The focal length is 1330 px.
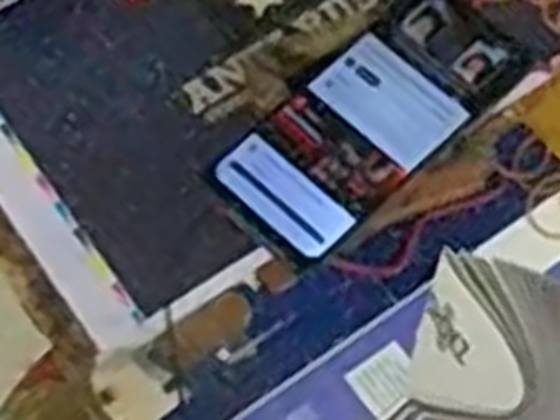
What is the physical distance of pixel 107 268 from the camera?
0.670 meters

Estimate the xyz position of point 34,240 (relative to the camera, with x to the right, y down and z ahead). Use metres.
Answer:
(-0.122, 0.016, 0.680)

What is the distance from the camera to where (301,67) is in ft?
2.212

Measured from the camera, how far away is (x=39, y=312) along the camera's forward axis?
2.195 ft

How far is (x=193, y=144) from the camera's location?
69.9 cm

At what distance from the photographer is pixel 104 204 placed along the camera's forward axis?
2.258 feet

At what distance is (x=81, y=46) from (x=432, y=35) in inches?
7.84

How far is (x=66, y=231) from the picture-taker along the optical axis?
68.5 cm

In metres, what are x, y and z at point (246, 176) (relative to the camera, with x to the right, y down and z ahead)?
(-0.016, -0.016, 0.638)

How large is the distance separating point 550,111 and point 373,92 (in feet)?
0.351

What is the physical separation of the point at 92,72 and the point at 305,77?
13.0 centimetres

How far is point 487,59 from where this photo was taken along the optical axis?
0.648 meters

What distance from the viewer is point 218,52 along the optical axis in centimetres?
73.0

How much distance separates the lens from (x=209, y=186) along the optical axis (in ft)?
2.227

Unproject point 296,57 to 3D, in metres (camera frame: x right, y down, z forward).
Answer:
(0.009, -0.076, 0.678)

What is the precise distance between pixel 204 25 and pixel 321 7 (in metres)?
0.065

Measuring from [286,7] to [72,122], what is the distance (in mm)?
131
